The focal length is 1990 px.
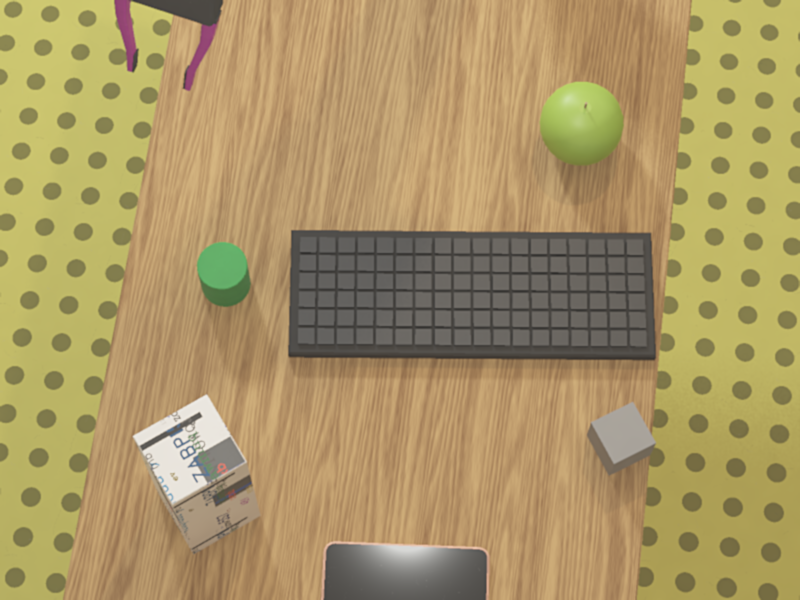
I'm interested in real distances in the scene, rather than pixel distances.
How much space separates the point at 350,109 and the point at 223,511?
0.463m

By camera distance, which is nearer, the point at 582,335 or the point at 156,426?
the point at 156,426

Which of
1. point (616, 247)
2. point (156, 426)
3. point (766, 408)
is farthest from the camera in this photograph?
point (766, 408)

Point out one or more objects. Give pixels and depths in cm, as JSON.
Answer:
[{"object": "keyboard", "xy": [471, 295], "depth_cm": 195.7}, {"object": "cube", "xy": [620, 438], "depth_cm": 187.7}]

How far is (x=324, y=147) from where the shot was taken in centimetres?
202.3

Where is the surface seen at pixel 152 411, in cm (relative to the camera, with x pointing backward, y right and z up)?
(-193.0, -24.0, -10.8)

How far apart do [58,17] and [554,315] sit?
1427 mm

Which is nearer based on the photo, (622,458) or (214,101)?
(622,458)

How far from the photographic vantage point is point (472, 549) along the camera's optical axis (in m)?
1.878

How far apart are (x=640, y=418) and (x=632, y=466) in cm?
5.7

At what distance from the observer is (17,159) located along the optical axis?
3.033m

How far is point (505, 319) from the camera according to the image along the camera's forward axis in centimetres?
194.5

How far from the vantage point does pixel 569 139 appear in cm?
195.8

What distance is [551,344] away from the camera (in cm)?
194.0

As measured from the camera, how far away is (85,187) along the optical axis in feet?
9.902

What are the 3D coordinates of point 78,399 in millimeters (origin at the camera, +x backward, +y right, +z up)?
(-2907, -469, -145)

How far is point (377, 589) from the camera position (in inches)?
73.43

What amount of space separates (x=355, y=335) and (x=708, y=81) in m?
1.309
